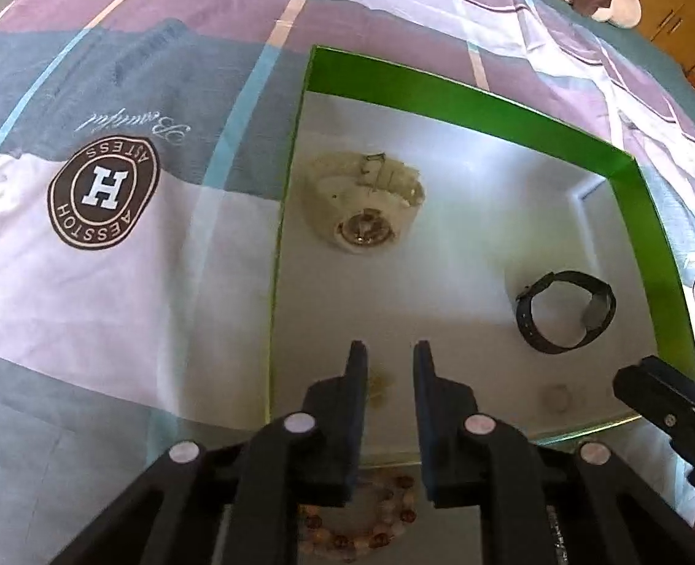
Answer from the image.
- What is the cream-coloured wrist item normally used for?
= Telling the time
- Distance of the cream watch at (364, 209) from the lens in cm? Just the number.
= 18.7
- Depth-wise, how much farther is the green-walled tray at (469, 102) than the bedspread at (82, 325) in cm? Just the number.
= 4.7
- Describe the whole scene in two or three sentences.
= An open box with green inner walls and a pale base sits on a bedspread patterned in grey, mauve and white with light blue stripes. Inside it are a cream watch and a black wristband, while a beaded bracelet lies on the fabric just outside. The dark jaws of a gripper reach in from the bottom of the view.
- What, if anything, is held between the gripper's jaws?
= Nothing
